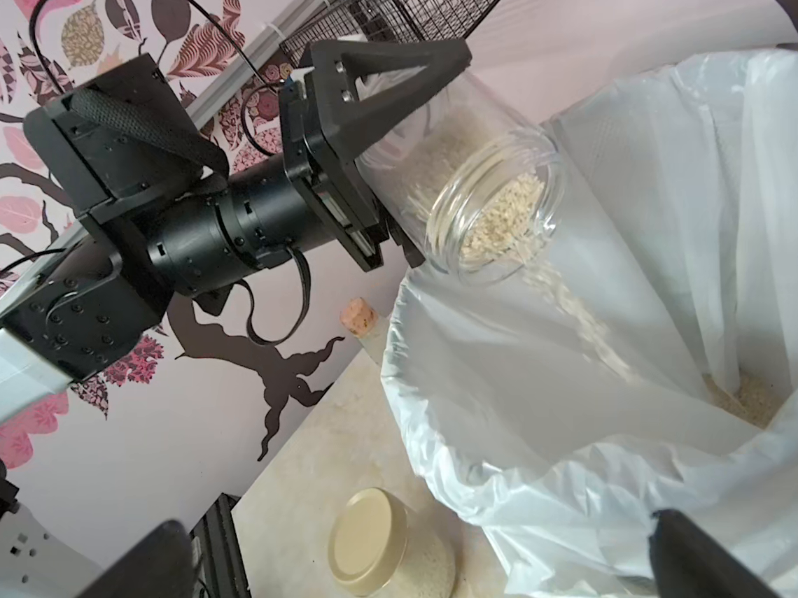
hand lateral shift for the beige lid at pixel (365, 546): Left: 5 cm
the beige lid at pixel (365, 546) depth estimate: 42 cm
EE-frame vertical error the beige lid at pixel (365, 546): Down: 30 cm
